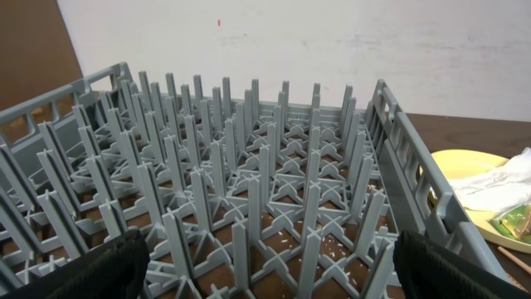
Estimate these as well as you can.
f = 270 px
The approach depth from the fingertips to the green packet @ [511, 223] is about 0.164 m.
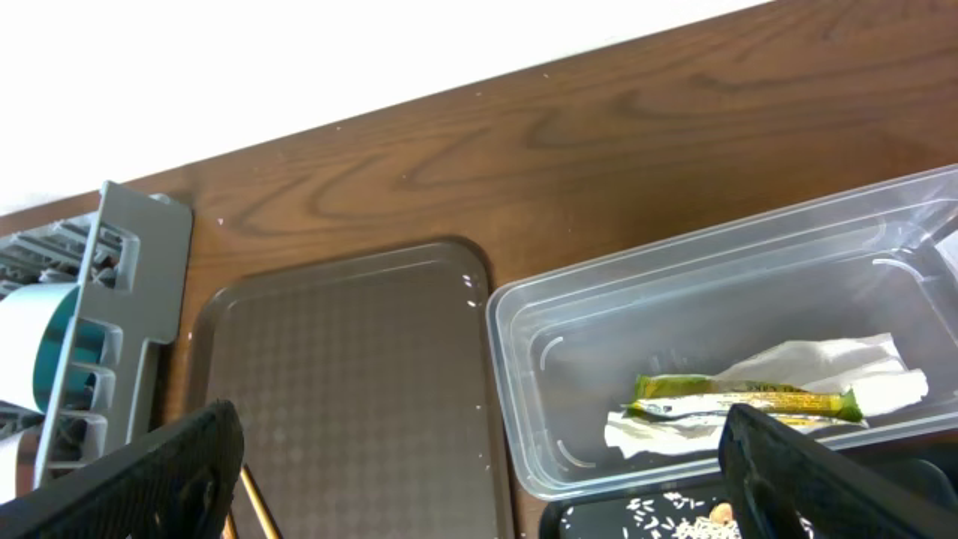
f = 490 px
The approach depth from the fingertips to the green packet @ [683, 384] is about 0.202 m.
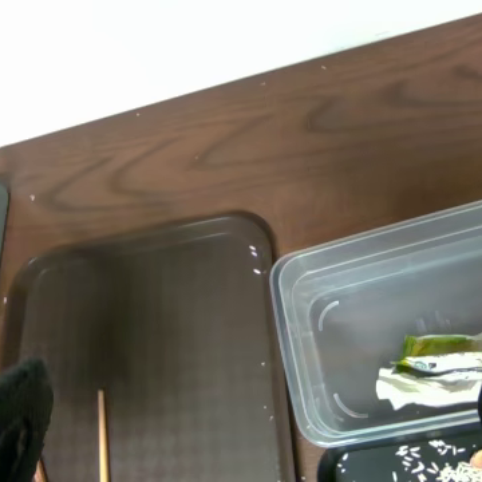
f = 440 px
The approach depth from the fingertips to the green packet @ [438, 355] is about 0.186 m.
